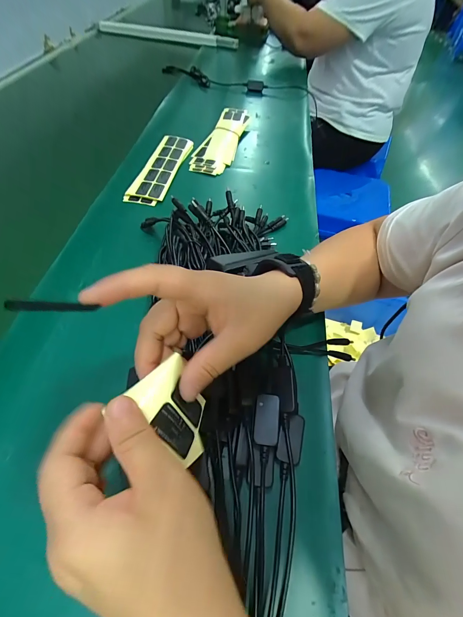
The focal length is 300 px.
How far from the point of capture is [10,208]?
1357 millimetres

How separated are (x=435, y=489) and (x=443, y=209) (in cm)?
20.4

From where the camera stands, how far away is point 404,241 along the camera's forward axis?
276 mm

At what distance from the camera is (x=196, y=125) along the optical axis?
2.907 ft

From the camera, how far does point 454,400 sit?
17.5 centimetres

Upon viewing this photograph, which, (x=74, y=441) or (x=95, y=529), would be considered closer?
(x=95, y=529)

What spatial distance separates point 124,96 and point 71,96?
7.96 inches

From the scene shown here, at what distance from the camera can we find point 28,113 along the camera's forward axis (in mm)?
1112

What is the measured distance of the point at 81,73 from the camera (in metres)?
1.030

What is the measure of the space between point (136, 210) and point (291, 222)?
248 mm

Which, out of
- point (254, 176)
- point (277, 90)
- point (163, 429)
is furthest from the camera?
point (277, 90)

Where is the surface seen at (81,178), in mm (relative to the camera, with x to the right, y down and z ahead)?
(-728, -631, 1433)

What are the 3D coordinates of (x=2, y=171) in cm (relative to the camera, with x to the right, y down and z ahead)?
(-97.1, -58.1, 125.7)

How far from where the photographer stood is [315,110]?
38.30 inches

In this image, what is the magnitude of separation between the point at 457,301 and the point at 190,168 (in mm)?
472

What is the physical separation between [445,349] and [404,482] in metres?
0.084

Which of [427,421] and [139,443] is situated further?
[427,421]

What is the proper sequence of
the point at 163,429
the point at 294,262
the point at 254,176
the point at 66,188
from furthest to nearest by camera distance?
the point at 66,188 > the point at 254,176 > the point at 294,262 > the point at 163,429

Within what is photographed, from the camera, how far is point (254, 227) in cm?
44.1

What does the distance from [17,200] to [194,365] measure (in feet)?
5.259

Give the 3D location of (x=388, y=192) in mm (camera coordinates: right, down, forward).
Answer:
(594, -440, 1119)

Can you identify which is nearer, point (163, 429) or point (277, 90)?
point (163, 429)

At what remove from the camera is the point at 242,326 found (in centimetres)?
18.8
